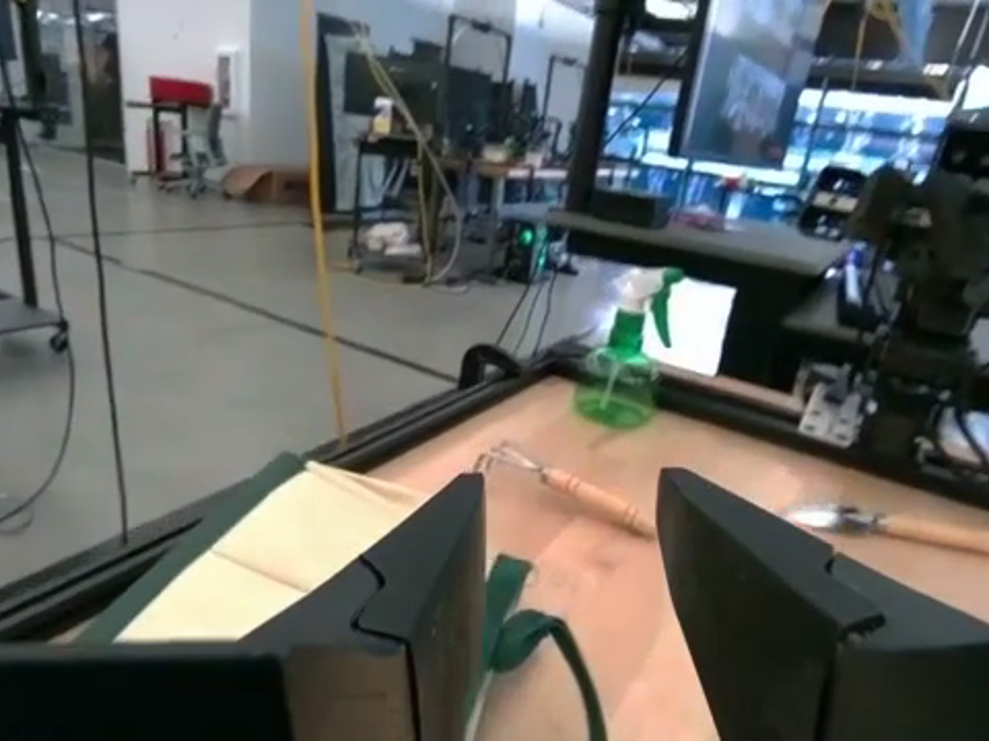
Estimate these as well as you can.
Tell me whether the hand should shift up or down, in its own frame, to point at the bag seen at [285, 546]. Down
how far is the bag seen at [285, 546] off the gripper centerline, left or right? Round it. 10 centimetres left
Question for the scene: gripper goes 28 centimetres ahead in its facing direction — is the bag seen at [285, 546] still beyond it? No
